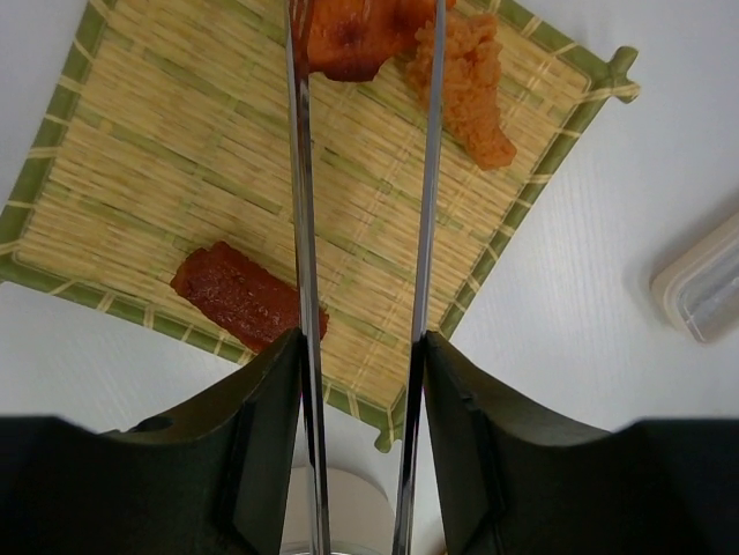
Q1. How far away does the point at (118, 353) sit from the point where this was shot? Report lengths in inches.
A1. About 9.0 inches

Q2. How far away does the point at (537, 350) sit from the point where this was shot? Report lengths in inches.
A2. About 10.4 inches

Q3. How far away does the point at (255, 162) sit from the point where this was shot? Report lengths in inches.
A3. About 8.1 inches

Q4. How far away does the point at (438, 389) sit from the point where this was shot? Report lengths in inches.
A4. About 4.6 inches

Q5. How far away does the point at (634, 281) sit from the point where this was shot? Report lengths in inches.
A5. About 10.1 inches

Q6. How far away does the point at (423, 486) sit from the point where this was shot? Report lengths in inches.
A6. About 11.2 inches

